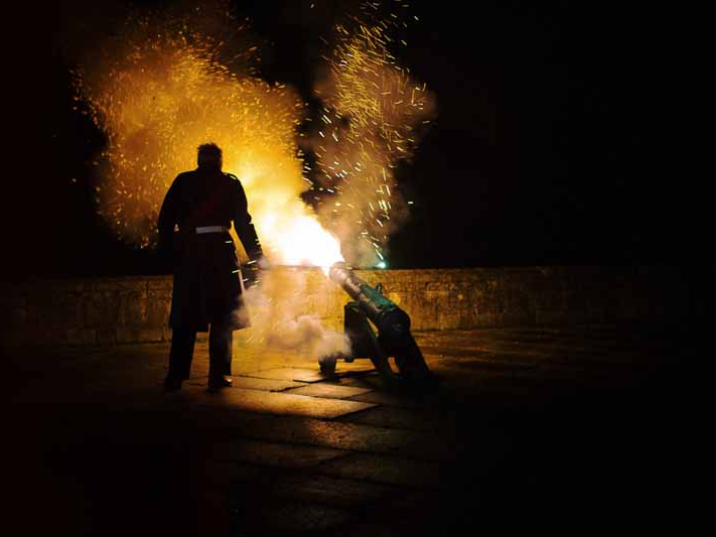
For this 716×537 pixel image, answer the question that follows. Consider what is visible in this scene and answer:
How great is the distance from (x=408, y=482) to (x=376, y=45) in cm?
926

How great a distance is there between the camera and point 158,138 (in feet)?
38.2

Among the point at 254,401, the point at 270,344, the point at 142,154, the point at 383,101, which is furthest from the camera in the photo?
the point at 383,101

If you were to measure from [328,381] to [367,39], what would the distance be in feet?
21.5

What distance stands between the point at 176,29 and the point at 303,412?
748 centimetres

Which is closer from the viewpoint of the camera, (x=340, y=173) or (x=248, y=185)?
(x=248, y=185)

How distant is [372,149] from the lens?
1732cm

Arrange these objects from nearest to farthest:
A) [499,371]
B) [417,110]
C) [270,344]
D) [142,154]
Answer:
[499,371], [270,344], [142,154], [417,110]

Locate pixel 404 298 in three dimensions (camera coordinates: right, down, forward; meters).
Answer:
(0.73, 0.47, 12.06)

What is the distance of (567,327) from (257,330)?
17.4 ft

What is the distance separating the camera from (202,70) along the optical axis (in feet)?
38.1

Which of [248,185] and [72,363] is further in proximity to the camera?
[248,185]

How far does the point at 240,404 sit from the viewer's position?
594cm

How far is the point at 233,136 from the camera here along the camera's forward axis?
12.0m

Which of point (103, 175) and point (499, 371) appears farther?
point (103, 175)

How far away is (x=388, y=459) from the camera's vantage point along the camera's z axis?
4305 mm

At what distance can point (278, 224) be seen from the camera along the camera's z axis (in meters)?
11.5

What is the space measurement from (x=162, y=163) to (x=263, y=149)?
1.62 metres

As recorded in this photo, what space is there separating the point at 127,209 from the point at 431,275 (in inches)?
210

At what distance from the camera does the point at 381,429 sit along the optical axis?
5.07 metres

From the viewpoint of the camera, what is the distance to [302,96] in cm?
1603

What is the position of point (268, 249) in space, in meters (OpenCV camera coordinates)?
(-1.45, -0.31, 12.41)

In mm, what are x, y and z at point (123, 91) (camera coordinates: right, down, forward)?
(-3507, -2650, 11392)
